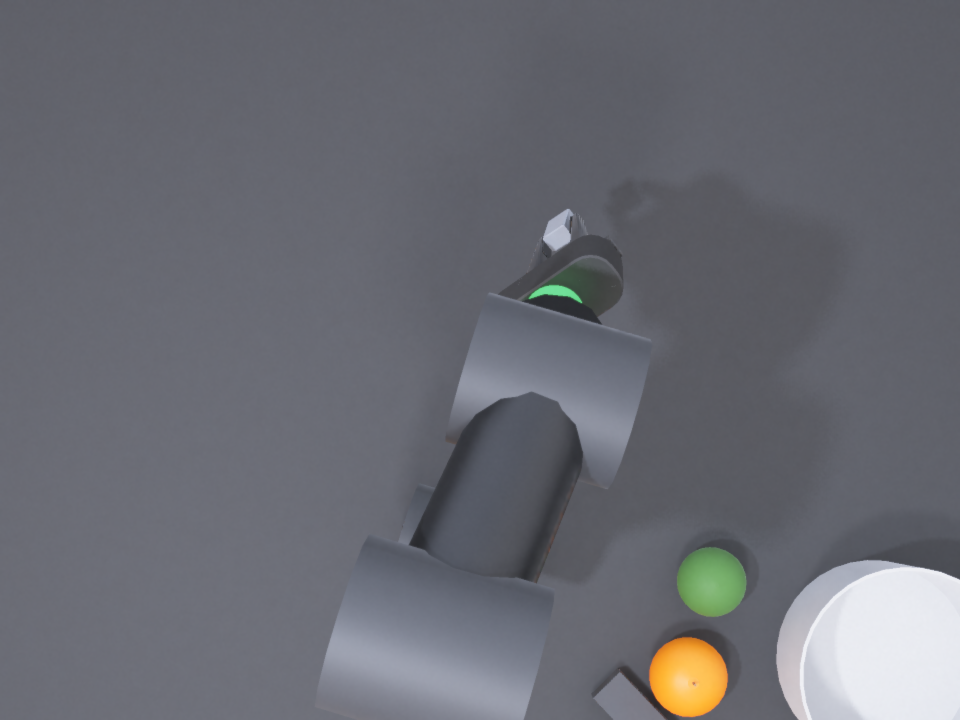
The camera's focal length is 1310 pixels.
Measured from the camera, the block @ 558,231 is 1.13 meters away.
The photo places the ball @ 711,582 at a depth of 1.24 meters.
Looking at the spot at pixel 583,349 and the spot at pixel 868,614, what sits nearer the lens is the spot at pixel 583,349.
The range from the camera to the spot at pixel 409,420 is 1.32 meters.
The spot at pixel 39,121 sits 1.35 meters from the camera.
A straight line from the ball @ 711,582 to the block @ 558,231 would be 0.37 meters long.
Relative to the camera, the spot at pixel 941,646 sits at a depth of 1.29 meters.
